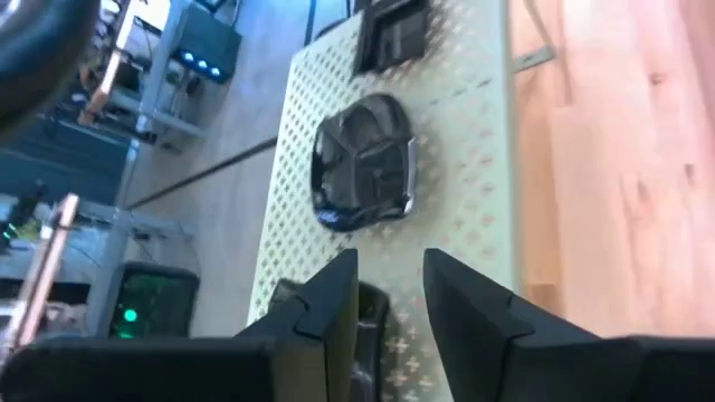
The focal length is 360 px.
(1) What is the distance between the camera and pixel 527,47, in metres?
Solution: Estimated at 0.342 m.
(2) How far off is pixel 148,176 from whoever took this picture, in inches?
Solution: Somewhere near 169.2 in.
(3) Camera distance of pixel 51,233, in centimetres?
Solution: Depth: 234.7 cm.
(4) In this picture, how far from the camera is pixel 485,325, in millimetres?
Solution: I'd say 66 mm.
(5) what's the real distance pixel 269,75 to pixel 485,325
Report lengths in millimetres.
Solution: Around 3019 mm.
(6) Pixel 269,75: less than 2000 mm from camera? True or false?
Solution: false
